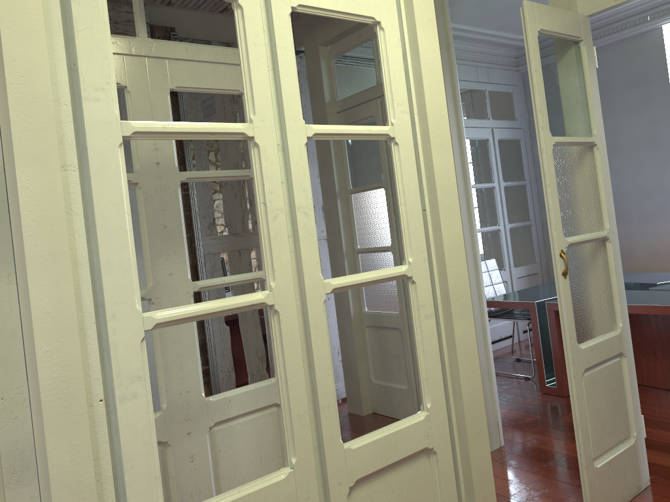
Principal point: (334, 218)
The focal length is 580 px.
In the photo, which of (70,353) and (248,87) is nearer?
(70,353)

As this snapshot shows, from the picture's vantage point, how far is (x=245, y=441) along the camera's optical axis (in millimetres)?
2350

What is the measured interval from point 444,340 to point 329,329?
273cm

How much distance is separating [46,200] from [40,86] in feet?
0.76

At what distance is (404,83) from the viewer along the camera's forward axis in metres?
1.85

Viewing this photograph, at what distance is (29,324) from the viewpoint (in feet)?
3.74

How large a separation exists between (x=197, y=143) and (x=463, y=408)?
2.78 meters

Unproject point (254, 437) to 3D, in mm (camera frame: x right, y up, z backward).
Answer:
(-329, -900, -2378)

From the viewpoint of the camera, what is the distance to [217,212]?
717 centimetres

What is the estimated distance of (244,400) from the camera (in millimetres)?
2352

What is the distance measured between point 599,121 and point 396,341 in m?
1.96

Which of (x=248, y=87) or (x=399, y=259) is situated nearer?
(x=248, y=87)

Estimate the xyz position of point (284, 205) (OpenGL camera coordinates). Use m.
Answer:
(-0.14, 0.04, -1.56)

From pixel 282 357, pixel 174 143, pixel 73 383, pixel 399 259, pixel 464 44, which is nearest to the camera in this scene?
pixel 73 383

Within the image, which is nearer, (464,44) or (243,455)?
(243,455)

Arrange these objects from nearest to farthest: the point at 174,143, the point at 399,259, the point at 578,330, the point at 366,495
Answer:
1. the point at 366,495
2. the point at 174,143
3. the point at 578,330
4. the point at 399,259

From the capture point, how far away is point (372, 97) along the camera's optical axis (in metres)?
3.88

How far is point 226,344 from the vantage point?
157 inches

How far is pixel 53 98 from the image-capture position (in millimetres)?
1214

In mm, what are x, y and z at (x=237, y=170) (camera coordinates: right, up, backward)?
(-412, 201, -2437)

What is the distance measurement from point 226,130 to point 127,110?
914mm

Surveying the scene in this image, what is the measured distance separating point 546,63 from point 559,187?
1.75 ft

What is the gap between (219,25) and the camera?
425 centimetres
